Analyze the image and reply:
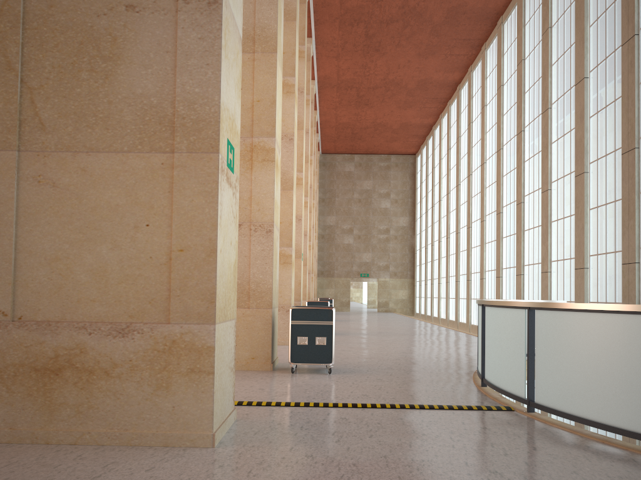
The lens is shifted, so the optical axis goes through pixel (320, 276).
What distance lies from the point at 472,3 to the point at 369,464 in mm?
29429

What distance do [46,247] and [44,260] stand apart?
154 millimetres

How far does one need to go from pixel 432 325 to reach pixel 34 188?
2975 centimetres

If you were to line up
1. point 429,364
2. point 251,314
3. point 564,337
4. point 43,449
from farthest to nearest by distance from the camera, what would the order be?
point 429,364
point 251,314
point 564,337
point 43,449

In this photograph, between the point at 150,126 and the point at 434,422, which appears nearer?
the point at 150,126

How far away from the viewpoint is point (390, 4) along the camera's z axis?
29.5 meters

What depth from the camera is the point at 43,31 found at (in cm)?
680

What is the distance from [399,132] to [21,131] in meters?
48.7

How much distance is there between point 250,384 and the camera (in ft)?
36.7

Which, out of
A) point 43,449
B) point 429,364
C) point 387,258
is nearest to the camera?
point 43,449

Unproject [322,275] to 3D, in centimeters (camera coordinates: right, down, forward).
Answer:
(24, -10, 6059)

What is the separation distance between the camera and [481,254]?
111ft

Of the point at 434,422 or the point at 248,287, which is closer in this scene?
the point at 434,422

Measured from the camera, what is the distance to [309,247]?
39.7 m

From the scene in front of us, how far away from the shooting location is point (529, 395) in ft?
28.6

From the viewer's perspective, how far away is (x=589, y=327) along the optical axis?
746cm

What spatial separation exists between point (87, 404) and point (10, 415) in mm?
934

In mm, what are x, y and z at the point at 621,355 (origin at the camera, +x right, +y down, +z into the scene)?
(3791, 1006, 6982)

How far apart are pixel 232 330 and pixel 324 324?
16.9 ft

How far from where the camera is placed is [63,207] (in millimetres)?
6722

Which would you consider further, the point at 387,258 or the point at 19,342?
the point at 387,258

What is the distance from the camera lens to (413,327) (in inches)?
1282

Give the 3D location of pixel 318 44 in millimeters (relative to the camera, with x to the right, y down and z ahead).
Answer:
(-136, -14375, 34331)
